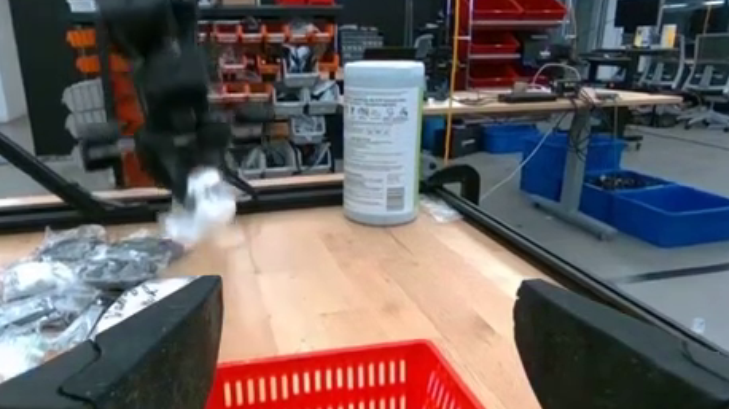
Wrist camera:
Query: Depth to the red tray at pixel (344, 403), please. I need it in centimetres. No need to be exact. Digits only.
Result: 32
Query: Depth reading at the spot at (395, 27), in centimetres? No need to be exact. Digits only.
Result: 481
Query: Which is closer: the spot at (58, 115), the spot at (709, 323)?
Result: spot at (709, 323)
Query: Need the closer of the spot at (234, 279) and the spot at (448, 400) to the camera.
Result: spot at (448, 400)
